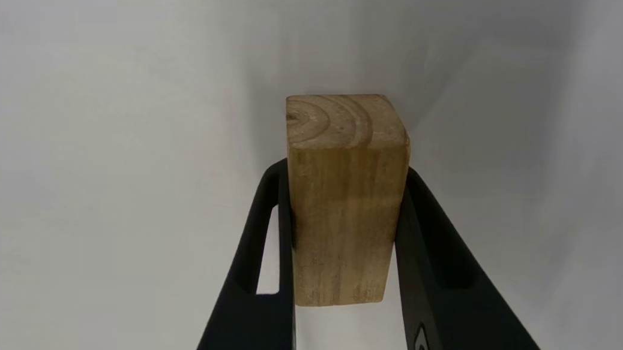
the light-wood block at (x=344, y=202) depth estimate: 0.098m
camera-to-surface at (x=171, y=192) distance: 0.150m
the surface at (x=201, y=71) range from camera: 0.123m
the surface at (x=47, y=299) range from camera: 0.199m
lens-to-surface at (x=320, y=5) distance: 0.109m
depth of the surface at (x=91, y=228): 0.167m
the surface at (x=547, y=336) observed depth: 0.164m
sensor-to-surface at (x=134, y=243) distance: 0.168m
